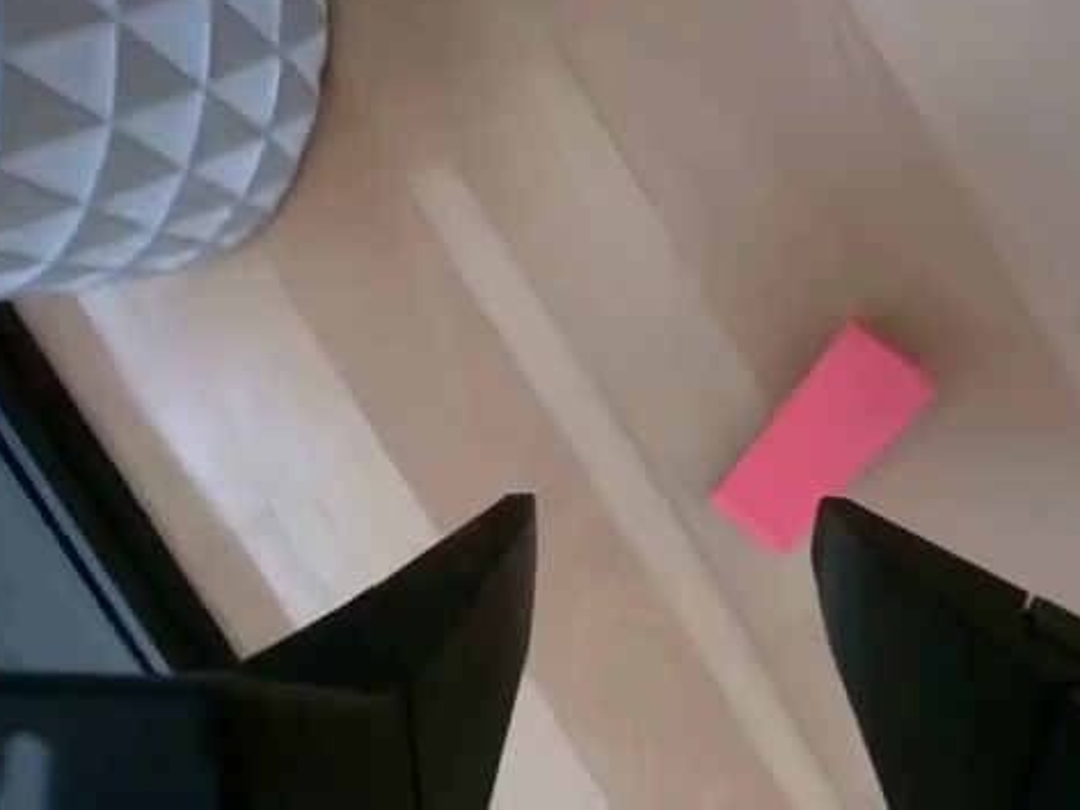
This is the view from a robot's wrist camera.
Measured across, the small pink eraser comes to 2.0 centimetres.
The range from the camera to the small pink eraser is 13.7 centimetres.
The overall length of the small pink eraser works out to 4.7 centimetres.
